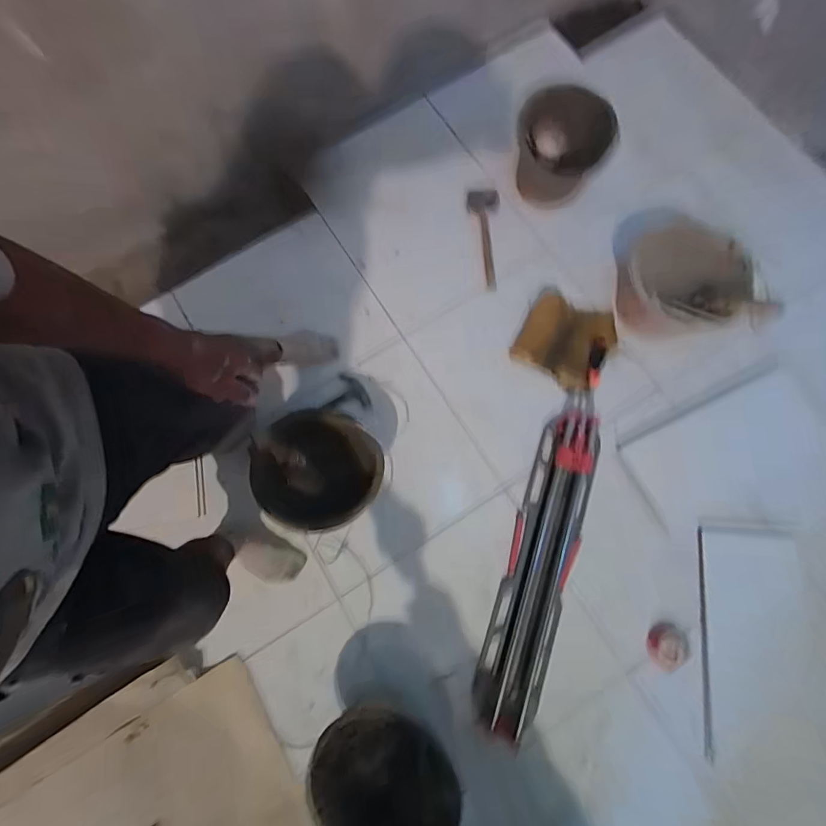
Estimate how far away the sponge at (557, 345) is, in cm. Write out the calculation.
Edges: (529, 307), (616, 348)
Real size: about 25.8 cm
Size in pixels = sqrt((616 - 529)^2 + (348 - 307)^2) = 96 px
Focal length: about 420 px
Distance = focal length * real size / size in pixels = 420 * 25.8 / 96 = 112.9 cm
